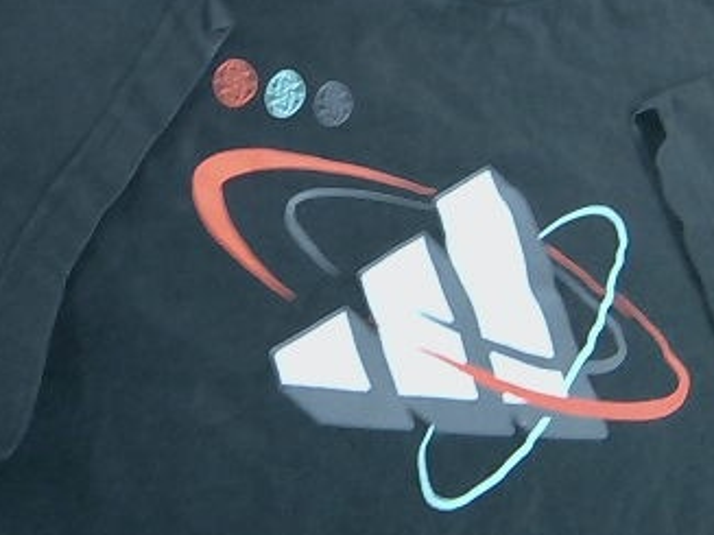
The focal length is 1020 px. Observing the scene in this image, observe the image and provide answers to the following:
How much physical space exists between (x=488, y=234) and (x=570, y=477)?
0.354 feet

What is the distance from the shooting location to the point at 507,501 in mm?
434

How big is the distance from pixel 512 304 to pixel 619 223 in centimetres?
7.9

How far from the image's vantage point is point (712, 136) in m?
0.527

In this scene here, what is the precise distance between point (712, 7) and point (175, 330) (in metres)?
0.351

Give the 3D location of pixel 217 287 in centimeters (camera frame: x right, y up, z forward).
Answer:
(-5.1, -0.7, 37.2)

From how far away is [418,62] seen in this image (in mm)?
434

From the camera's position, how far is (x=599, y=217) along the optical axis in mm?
484

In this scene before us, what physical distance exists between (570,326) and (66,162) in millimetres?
240

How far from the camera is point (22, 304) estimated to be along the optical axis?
0.314 metres

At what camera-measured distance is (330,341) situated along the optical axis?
1.298ft

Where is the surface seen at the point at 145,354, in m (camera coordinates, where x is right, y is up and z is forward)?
(-0.074, -0.031, 0.353)

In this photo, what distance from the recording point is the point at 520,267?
0.454m

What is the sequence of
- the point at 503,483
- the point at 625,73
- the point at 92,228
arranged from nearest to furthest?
the point at 92,228 < the point at 503,483 < the point at 625,73

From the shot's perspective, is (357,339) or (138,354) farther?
(357,339)

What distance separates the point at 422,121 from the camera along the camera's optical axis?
1.418 ft

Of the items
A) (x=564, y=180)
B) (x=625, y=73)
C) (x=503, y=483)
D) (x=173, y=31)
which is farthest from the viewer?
(x=625, y=73)

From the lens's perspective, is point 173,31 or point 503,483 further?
point 503,483

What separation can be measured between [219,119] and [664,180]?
0.775 feet

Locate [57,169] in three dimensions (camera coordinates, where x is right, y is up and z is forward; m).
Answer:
(-0.100, 0.033, 0.332)

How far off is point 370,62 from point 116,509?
203 mm

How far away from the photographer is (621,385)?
1.570ft

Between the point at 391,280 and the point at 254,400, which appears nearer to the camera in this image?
the point at 254,400
